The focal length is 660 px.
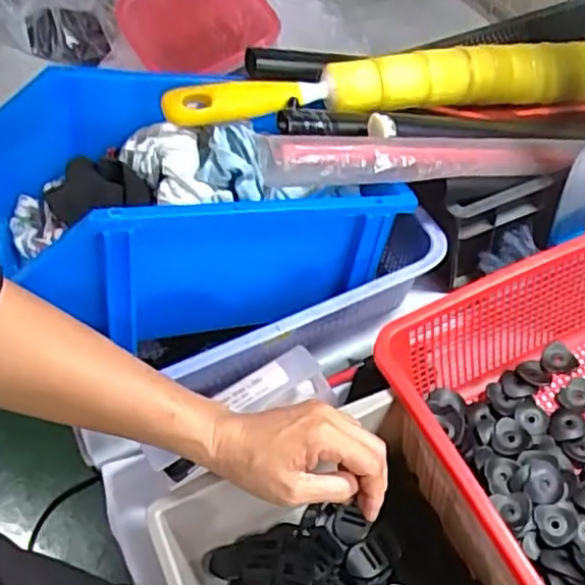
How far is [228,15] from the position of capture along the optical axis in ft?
2.95

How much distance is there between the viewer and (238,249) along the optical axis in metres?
0.54

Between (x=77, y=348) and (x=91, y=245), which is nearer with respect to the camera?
(x=77, y=348)

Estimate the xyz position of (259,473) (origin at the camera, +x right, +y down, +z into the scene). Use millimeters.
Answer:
(-19, 116, 420)

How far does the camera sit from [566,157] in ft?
2.03

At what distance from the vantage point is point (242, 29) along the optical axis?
0.88 metres

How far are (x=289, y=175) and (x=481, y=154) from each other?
0.19 metres

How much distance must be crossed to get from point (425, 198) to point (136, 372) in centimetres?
29.6

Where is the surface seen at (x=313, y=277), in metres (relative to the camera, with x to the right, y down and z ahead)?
(0.022, -0.010, 0.595)

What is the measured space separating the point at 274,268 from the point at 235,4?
45.9 centimetres

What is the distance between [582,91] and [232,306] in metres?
0.48

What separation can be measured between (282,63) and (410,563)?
1.530 feet

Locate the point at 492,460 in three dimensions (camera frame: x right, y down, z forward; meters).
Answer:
(0.167, 0.140, 0.522)

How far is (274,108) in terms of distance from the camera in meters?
0.62

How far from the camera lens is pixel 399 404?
488mm

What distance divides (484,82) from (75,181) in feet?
1.35

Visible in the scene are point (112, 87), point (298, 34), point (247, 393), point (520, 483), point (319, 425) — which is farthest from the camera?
point (298, 34)

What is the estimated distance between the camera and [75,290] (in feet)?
1.78

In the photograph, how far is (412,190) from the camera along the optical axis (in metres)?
0.57

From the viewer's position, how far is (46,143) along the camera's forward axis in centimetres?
64.8

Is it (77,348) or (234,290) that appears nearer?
(77,348)

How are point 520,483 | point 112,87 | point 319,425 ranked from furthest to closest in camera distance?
point 112,87, point 520,483, point 319,425

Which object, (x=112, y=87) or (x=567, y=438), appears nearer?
(x=567, y=438)
